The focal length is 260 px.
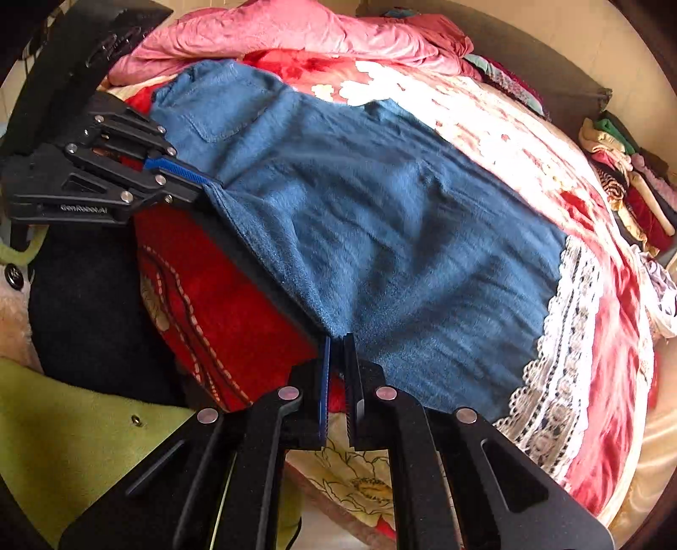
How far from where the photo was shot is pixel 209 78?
0.21 metres

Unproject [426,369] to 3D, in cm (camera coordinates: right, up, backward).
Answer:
(4.4, -4.5, -11.6)

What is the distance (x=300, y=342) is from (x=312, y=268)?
0.130 ft

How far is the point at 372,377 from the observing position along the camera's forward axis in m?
0.08

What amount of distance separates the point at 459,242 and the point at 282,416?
13.7 cm

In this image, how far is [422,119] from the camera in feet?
0.90

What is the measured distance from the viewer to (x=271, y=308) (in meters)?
0.14

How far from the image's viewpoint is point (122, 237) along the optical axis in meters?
0.19

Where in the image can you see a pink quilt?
(275,30)

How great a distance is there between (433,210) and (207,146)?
7.40 inches

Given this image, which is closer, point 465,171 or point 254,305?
point 254,305

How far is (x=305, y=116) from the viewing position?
21.0 cm

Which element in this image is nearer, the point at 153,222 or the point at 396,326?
the point at 396,326

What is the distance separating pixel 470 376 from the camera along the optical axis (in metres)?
0.11

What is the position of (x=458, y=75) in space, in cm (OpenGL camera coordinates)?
(58.9, 98.0, -86.2)

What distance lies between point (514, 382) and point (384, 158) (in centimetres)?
17.7

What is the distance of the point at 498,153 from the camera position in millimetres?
276

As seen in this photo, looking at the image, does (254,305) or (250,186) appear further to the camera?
(250,186)
